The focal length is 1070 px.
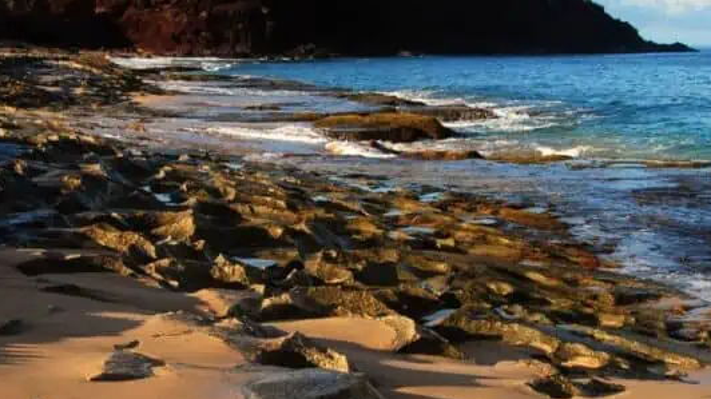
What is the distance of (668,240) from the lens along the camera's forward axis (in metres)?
12.5

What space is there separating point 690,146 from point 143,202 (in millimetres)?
16994

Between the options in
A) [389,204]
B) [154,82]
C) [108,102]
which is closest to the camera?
[389,204]

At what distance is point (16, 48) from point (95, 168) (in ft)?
177

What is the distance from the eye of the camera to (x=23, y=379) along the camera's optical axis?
4494 millimetres

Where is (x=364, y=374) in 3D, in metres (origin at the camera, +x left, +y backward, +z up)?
(-0.04, -4.80, -0.78)

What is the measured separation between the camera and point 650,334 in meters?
7.94

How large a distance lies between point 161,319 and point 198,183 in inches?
298

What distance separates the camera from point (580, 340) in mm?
6980

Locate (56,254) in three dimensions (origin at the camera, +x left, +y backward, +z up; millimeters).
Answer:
(2147, -7664, -393)

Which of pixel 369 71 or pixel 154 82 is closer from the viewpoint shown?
pixel 154 82

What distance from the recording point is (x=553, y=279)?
9657mm

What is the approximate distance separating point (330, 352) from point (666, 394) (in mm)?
1900

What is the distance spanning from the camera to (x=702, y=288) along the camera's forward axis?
1003cm

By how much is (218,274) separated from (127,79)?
3386 cm

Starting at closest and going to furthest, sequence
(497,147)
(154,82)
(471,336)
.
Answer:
(471,336) → (497,147) → (154,82)

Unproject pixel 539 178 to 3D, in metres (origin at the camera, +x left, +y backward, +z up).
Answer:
(-3.03, -17.71, 0.36)

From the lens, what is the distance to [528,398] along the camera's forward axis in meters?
5.37

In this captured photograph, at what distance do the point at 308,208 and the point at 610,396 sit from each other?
6.40 metres

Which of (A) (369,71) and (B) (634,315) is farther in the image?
(A) (369,71)

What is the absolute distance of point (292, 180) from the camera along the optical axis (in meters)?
15.1

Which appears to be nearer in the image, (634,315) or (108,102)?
(634,315)

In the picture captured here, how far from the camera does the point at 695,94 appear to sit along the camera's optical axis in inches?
1822
